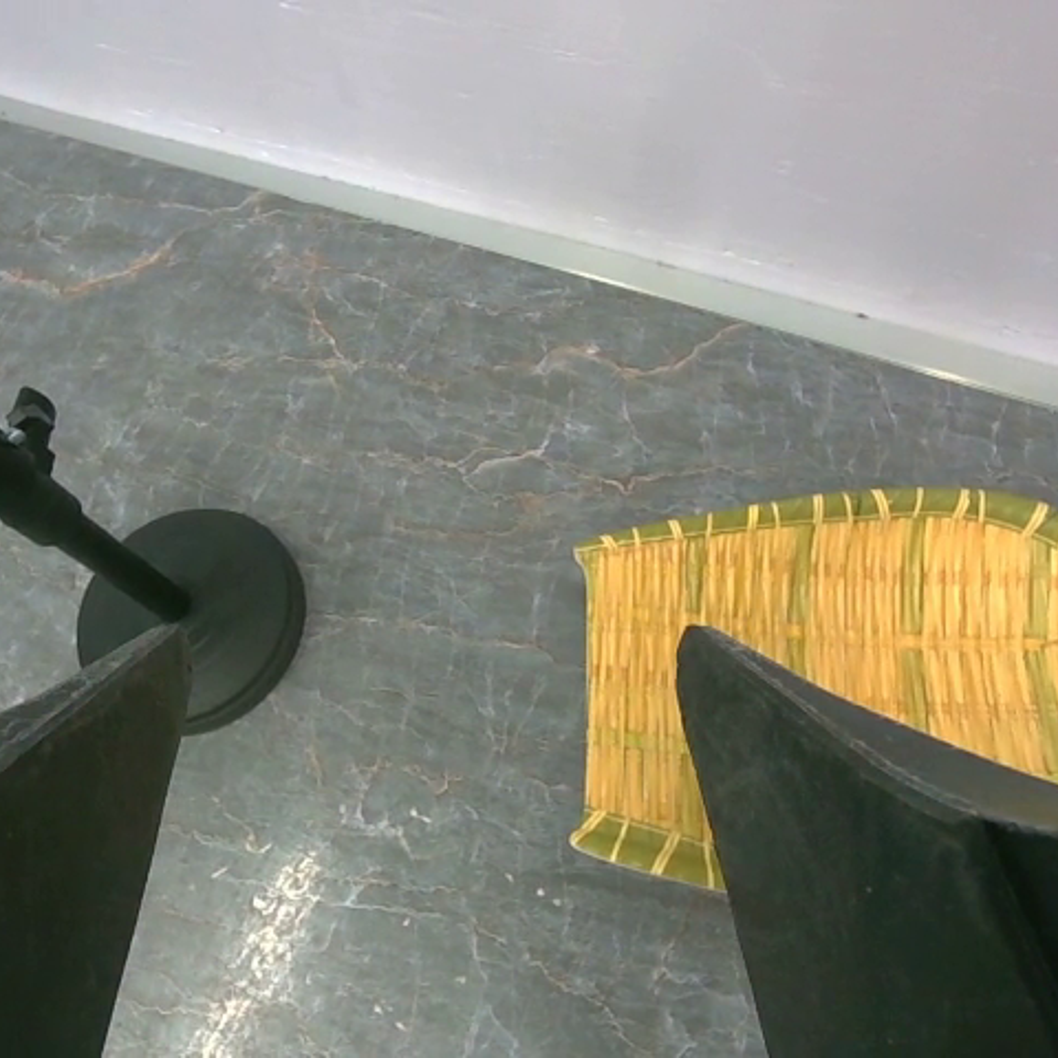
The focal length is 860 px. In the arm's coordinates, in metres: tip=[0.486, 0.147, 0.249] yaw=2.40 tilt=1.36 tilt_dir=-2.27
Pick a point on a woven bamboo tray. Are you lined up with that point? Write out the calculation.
Woven bamboo tray: pixel (973, 616)
Going straight down, the gripper lands at: (526, 844)
Error right in the picture ≈ 0.185 m
Error up in the picture ≈ 0.080 m
Picture right, in the arm's axes = (cos(yaw), sin(yaw)) = (cos(2.40), sin(2.40)) = (-0.737, 0.675)
Picture up, in the arm's axes = (-sin(yaw), cos(yaw)) = (-0.675, -0.737)
Move = error right * picture right + error up * picture up = 0.185 * (-0.737, 0.675) + 0.080 * (-0.675, -0.737) = (-0.190, 0.066) m
Goal = tip + move = (0.486, 0.147) + (-0.190, 0.066) = (0.296, 0.213) m
Length of the move = sqrt((-0.190)^2 + 0.066^2) = 0.201 m
Lined up (within 0.02 m)? 0.201 >= 0.02, so no
